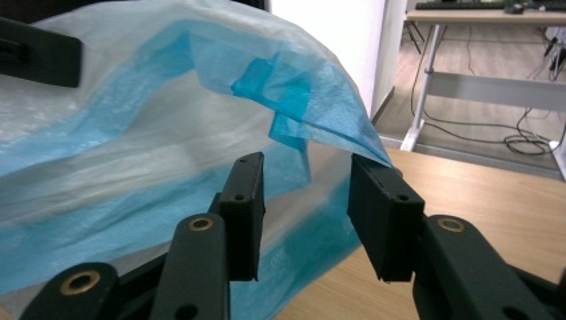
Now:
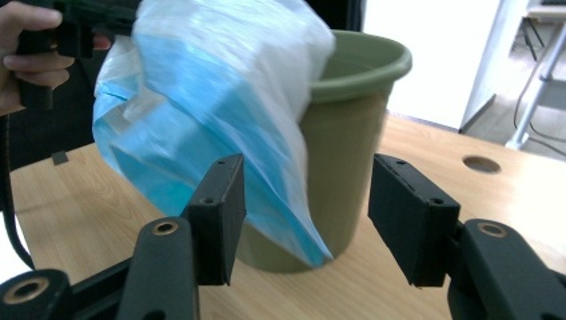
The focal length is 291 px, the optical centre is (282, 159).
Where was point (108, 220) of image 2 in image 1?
out of view
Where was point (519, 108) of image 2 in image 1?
[414, 96]
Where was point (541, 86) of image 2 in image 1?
[426, 78]
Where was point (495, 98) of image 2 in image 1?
[394, 89]
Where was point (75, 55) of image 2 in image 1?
out of view
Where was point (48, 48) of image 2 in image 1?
out of view
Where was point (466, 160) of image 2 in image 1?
hidden
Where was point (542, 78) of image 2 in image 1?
[426, 71]
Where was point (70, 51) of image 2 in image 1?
out of view
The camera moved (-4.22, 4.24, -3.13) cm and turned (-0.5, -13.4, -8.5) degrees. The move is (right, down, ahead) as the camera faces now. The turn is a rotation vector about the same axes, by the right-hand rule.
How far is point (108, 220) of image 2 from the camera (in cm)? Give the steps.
Match in image 1: out of view, so can't triangulate
Depth ≈ 36.3 cm
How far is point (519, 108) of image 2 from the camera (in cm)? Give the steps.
Match in image 1: (414, 96)
Lens distortion: small
With the camera's turn undone = (414, 96) rotated by (0.5, 13.4, 8.5) degrees = (518, 112)
Parallax in y = 112 − 108 = 4 px, too small to triangulate
Depth ≈ 201.4 cm
